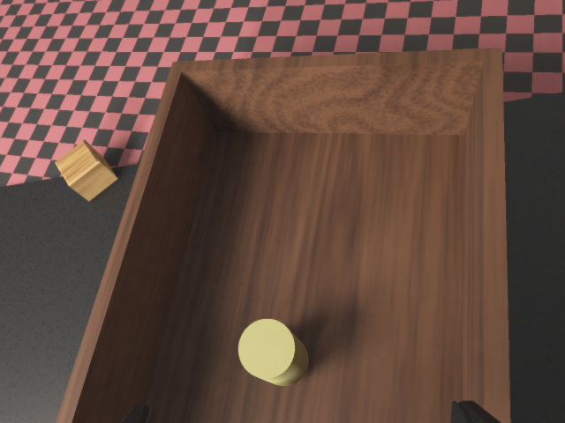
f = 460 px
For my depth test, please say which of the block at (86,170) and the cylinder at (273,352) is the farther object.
the block
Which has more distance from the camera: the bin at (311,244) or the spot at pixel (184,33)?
the spot at pixel (184,33)
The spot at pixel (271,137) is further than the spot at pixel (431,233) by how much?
~0.049 meters
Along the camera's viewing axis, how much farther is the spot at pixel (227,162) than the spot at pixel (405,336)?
~0.067 meters
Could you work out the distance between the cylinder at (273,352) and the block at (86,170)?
~0.180 meters
